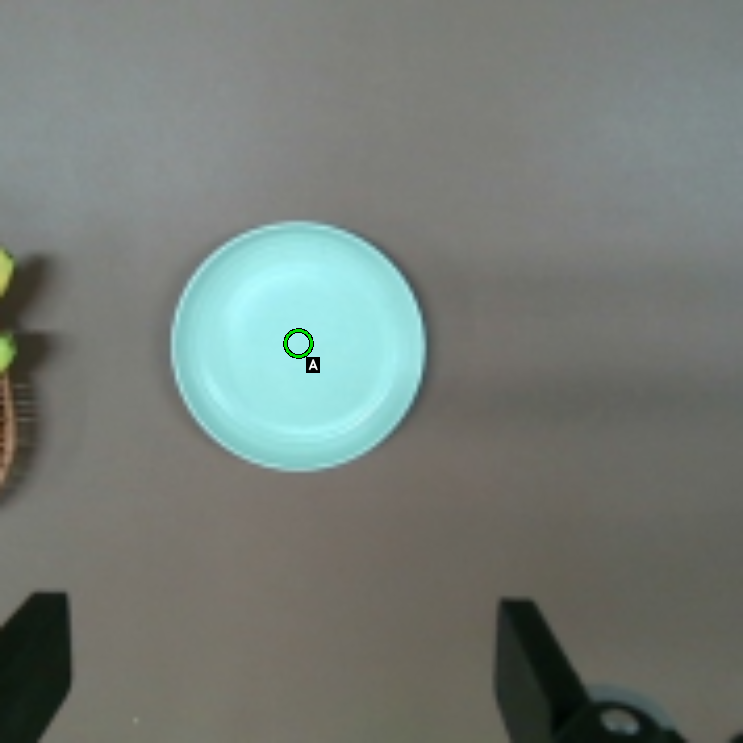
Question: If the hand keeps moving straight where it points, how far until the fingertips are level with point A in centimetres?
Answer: Looks like 43.2cm.

